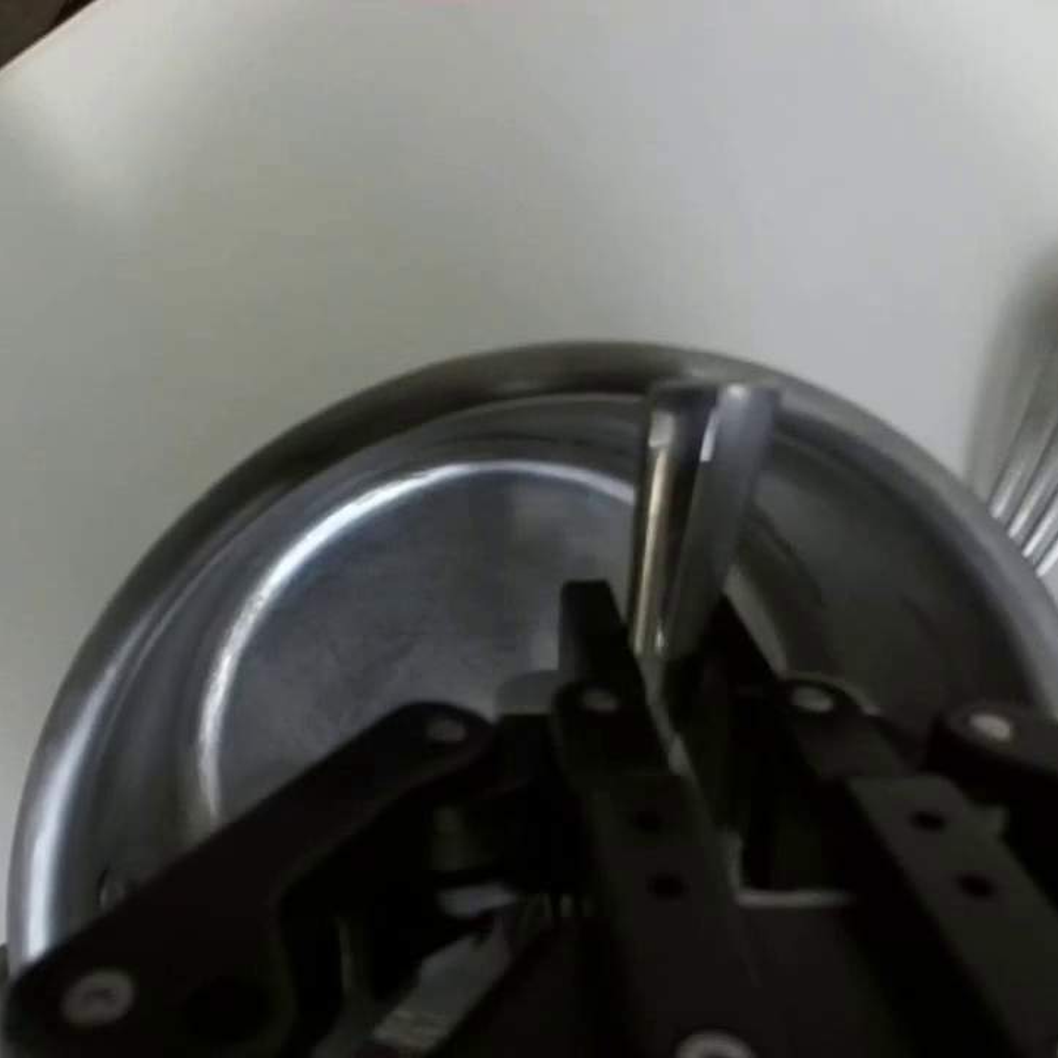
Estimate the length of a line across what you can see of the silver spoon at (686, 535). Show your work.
Real span ≈ 1.4 cm
Opposite edges: (636, 526), (737, 545)
Span in the image = √((737 − 636)² + (545 − 526)²) = 103 px
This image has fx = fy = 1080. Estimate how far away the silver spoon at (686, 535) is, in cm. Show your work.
Distance = focal length × real span ÷ span in the image = 1080 × 1.4 ÷ 103 = 14.7 cm
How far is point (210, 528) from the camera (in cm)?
16.8
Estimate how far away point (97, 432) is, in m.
0.218
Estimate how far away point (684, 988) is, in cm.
7.5
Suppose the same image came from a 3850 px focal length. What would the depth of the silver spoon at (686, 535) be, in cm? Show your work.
Distance = focal length × real span ÷ span in the image = 3850 × 1.4 ÷ 103 = 52.3 cm
